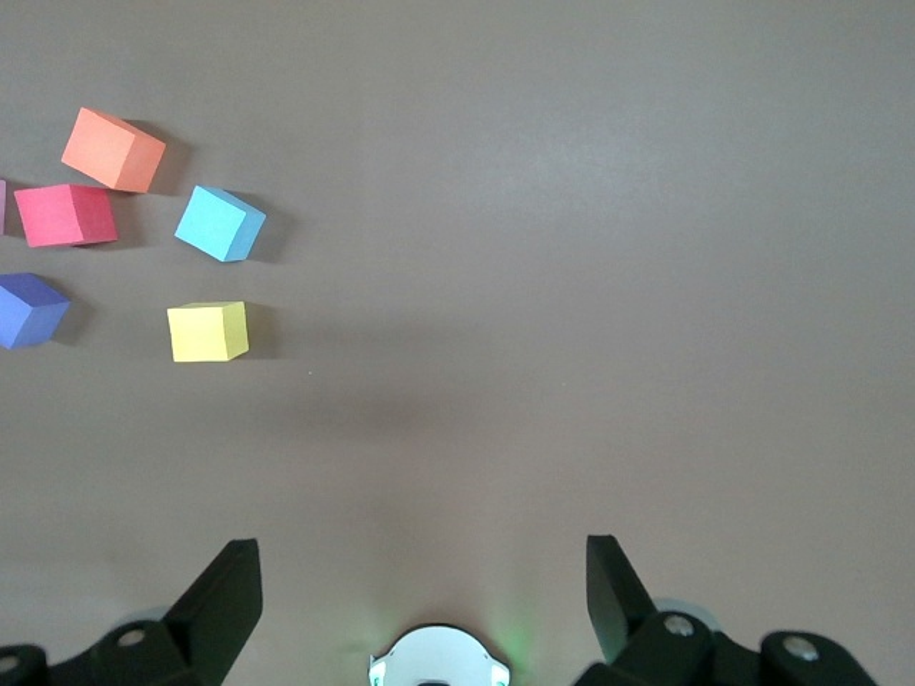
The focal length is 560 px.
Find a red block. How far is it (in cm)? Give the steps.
Location: (62, 215)
Edge pixels: (62, 184), (69, 244)
Size in the image = √((69 - 62)² + (244 - 184)²) = 60 px
Real size ≈ 6.1 cm
Depth = focal length × real size / size in the image = 560 × 6.1 / 60 = 56.9 cm
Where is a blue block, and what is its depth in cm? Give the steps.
Location: (220, 225)
Edge pixels: (206, 252), (234, 197)
Size in the image = √((234 - 206)² + (252 - 197)²) = 62 px
Real size ≈ 6.6 cm
Depth = focal length × real size / size in the image = 560 × 6.6 / 62 = 59.6 cm
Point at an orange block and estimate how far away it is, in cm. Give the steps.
Location: (116, 153)
Edge pixels: (100, 182), (125, 122)
Size in the image = √((125 - 100)² + (182 - 122)²) = 65 px
Real size ≈ 6.8 cm
Depth = focal length × real size / size in the image = 560 × 6.8 / 65 = 58.6 cm
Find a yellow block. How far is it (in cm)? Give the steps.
Location: (208, 329)
Edge pixels: (206, 304), (209, 361)
Size in the image = √((209 - 206)² + (361 - 304)²) = 57 px
Real size ≈ 6.3 cm
Depth = focal length × real size / size in the image = 560 × 6.3 / 57 = 61.9 cm
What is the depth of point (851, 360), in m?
0.649
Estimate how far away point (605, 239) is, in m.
0.631
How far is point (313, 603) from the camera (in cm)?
73.7
